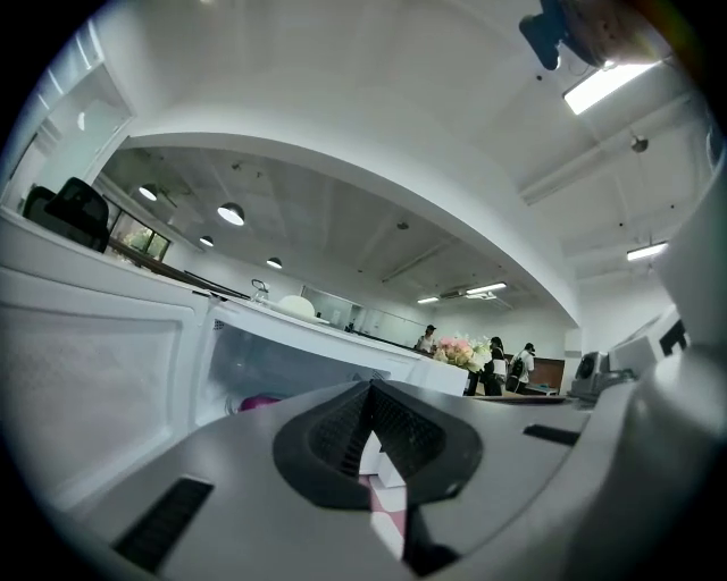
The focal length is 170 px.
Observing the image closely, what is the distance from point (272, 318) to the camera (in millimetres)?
217

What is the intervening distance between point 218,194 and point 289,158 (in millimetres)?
3398

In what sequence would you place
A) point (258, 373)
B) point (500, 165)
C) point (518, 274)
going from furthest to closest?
point (518, 274), point (500, 165), point (258, 373)

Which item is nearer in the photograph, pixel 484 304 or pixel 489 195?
pixel 489 195

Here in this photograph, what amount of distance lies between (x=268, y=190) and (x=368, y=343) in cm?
387.6

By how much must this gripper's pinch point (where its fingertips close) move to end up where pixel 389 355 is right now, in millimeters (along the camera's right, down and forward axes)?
(29, 47, 148)

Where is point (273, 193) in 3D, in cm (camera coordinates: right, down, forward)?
(-187.8, -202.7, 297.6)

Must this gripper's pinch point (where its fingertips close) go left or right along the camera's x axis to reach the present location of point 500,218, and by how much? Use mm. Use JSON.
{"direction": "right", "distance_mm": 1439}

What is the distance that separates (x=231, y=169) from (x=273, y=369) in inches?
153.73

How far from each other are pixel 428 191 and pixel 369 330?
389.2 centimetres

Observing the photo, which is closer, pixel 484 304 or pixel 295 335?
pixel 295 335

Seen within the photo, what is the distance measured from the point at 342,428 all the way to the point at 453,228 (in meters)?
1.702

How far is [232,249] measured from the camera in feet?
13.591

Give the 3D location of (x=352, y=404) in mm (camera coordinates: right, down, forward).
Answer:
(-6, 59, 80)

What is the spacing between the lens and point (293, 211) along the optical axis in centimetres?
341.8

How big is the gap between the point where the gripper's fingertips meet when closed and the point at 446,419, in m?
0.061

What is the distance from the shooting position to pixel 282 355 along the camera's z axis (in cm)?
43.1

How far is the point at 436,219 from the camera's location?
138.5 centimetres

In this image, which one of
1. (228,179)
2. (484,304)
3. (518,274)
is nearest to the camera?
(518,274)

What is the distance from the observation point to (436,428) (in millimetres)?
51

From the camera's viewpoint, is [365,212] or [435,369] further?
[365,212]

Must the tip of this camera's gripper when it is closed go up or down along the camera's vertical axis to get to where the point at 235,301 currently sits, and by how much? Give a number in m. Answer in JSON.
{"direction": "up", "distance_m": 0.041}

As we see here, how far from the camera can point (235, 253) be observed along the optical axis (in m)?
4.162

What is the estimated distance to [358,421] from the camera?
0.279ft

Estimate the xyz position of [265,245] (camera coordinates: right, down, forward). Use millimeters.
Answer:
(-2866, -1342, 4429)

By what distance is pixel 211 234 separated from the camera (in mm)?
3971

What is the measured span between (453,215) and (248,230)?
5.288 metres
